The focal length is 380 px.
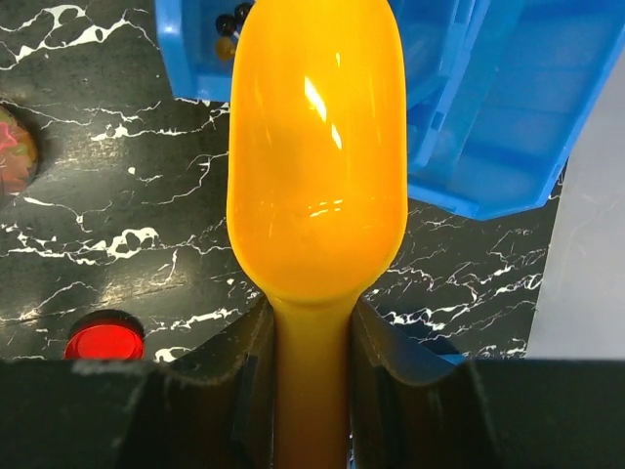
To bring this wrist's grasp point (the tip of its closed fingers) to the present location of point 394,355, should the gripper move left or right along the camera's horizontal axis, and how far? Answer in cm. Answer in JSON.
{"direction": "right", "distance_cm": 1.8}

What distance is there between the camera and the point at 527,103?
35.5 centimetres

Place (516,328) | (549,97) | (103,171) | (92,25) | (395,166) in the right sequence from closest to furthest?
(395,166)
(92,25)
(103,171)
(549,97)
(516,328)

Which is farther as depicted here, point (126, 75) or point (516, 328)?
point (516, 328)

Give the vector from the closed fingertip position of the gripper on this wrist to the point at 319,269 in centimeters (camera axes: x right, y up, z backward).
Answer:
(0.3, 1.1, 3.9)

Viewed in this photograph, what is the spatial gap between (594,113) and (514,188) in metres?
0.20

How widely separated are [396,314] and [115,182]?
0.917 ft

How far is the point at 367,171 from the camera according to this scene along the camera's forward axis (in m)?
0.11

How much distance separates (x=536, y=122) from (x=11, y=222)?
0.45 metres

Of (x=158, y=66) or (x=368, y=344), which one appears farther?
(x=158, y=66)

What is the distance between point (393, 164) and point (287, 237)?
38 mm

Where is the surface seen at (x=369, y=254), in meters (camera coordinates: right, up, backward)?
(0.015, -0.005, -0.111)

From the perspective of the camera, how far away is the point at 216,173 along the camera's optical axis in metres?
0.33

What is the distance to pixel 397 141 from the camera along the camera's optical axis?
0.12 meters

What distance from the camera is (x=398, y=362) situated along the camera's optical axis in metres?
0.08

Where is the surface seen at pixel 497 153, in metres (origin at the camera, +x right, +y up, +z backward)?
(0.178, 0.084, -0.374)

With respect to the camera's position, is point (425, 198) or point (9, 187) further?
point (425, 198)

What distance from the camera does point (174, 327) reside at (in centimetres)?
37.5

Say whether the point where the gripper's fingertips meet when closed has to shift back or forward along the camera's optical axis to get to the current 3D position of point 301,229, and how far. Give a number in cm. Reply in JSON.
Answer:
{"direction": "back", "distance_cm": 3.9}

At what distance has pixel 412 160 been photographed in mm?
273

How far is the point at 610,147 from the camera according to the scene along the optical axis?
17.31 inches

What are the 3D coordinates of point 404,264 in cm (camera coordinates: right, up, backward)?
(10.5, -3.0, -45.4)

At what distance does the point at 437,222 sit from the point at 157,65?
0.33 meters

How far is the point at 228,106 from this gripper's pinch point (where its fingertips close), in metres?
0.22

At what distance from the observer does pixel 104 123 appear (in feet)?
0.94

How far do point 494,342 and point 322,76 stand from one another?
1.927ft

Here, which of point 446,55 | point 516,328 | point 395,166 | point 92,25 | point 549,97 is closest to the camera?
point 395,166
